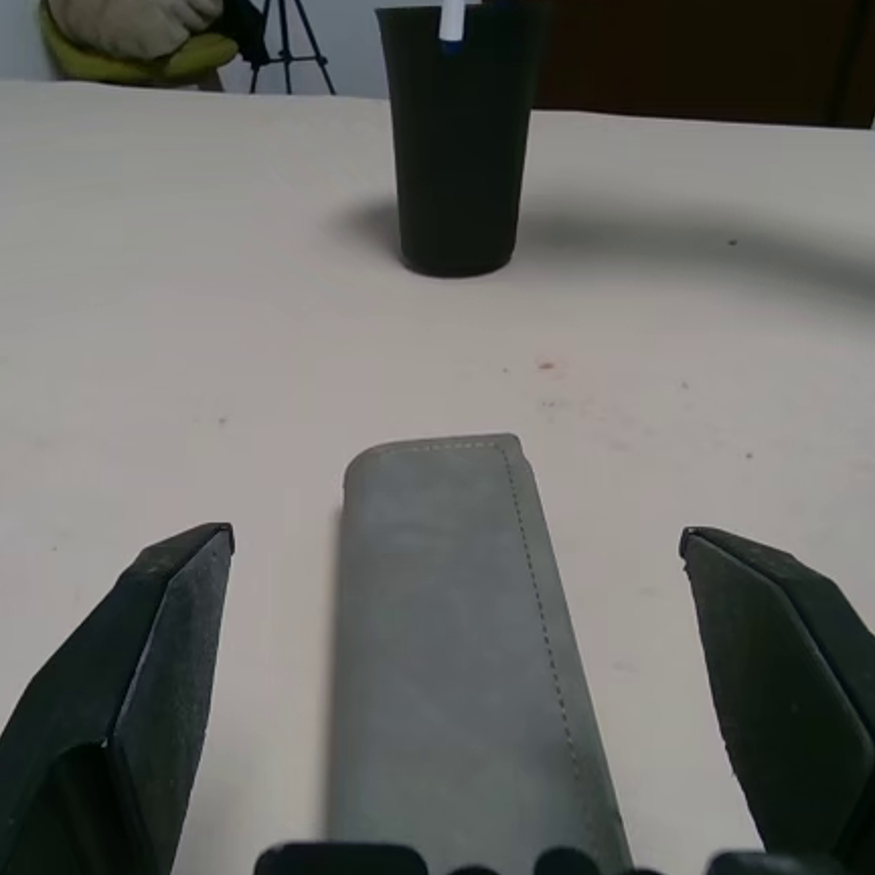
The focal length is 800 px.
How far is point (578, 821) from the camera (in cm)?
15.0
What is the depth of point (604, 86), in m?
2.046
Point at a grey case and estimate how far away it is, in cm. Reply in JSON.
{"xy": [468, 758], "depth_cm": 16.1}
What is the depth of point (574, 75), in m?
2.065
